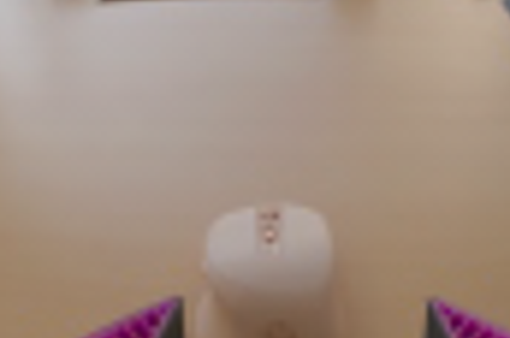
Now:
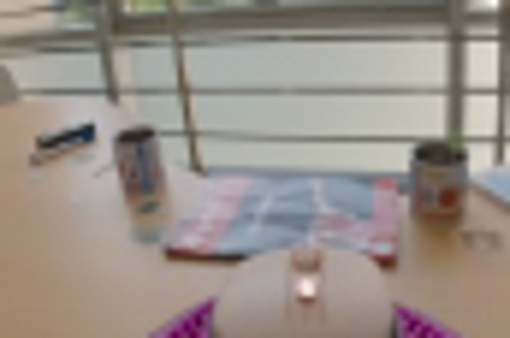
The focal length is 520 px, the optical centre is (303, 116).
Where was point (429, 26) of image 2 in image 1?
out of view
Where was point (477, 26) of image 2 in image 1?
out of view
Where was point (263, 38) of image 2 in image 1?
out of view
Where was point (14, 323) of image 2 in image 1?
out of view
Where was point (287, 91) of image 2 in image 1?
out of view
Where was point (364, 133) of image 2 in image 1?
out of view
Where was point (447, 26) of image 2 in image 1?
out of view
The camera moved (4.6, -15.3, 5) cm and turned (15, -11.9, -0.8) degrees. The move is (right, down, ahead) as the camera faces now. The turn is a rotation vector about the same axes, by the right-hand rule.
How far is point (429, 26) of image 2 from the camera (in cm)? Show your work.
Match in image 1: out of view, so can't triangulate
Depth ≈ 193.2 cm
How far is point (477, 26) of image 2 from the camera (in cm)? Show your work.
Match in image 1: out of view, so can't triangulate
Depth ≈ 186.9 cm
